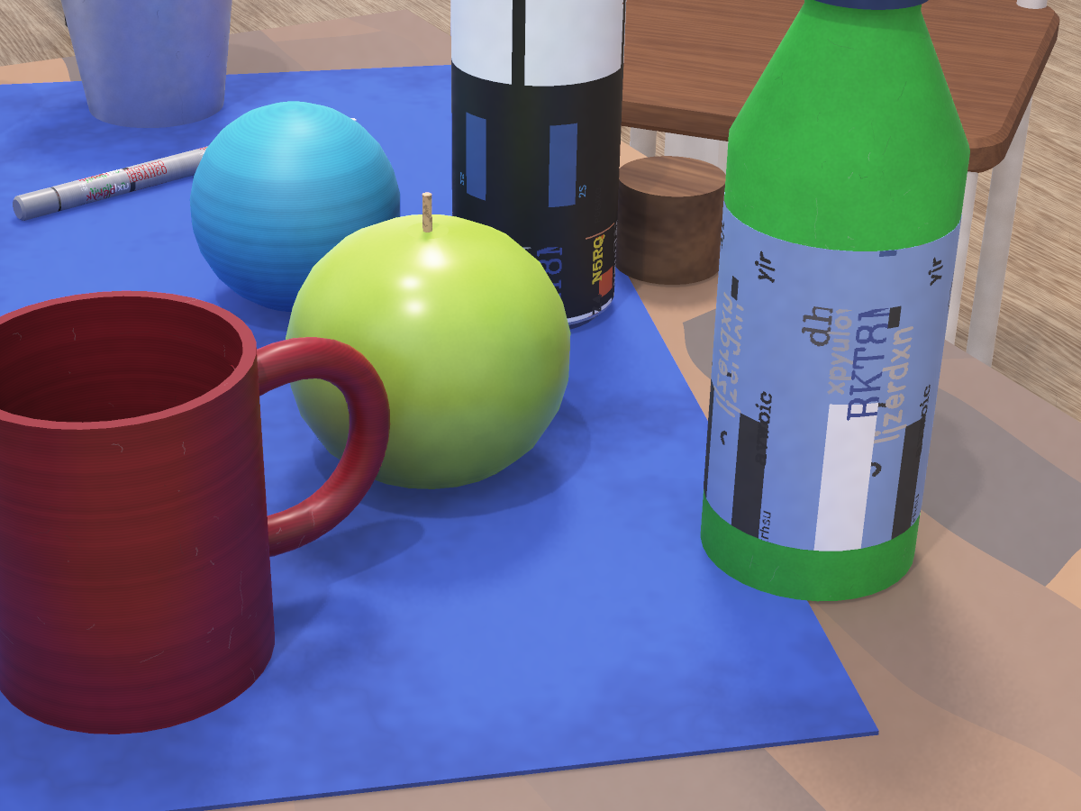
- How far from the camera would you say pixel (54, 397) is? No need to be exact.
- ~43 centimetres
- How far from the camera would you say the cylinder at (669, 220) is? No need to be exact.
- ~61 centimetres
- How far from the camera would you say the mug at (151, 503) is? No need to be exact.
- ~38 centimetres
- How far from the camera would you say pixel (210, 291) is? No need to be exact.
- ~61 centimetres
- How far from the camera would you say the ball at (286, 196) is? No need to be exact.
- ~55 centimetres
